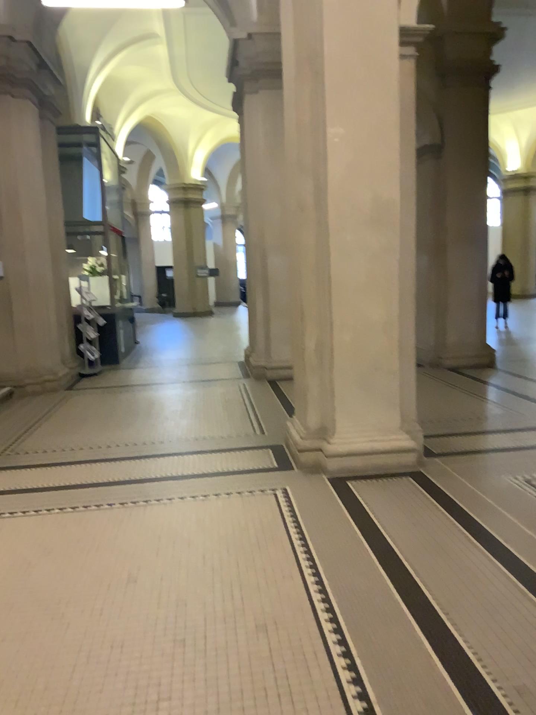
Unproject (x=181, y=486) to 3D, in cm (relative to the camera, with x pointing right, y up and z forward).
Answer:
(-63, -100, 434)

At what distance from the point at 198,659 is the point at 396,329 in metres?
2.79

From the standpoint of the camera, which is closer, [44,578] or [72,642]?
[72,642]

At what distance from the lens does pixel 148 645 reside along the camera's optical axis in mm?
2453

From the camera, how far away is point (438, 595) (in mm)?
2748

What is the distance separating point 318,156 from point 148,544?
287cm

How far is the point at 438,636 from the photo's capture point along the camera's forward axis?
244 centimetres

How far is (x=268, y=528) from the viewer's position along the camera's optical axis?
140 inches

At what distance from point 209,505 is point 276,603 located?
1.29 m

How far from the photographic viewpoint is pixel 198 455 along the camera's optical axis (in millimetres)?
4961

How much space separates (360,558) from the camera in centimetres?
311

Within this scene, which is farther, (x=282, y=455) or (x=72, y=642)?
(x=282, y=455)

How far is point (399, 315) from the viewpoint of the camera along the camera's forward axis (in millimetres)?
4438

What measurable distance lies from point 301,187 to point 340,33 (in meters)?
1.07

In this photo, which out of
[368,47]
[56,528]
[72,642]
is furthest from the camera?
[368,47]

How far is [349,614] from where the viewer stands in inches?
103

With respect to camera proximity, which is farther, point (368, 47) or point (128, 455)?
point (128, 455)

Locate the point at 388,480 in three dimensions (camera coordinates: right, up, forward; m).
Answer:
(0.87, -0.94, 4.27)

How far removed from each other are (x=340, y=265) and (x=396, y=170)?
80cm

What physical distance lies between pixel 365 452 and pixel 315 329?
39.4 inches

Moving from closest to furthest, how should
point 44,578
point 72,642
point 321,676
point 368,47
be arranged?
point 321,676 < point 72,642 < point 44,578 < point 368,47

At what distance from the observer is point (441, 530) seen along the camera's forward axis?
340 cm

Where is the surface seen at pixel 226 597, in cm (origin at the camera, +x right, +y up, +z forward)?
(-19, -117, 278)
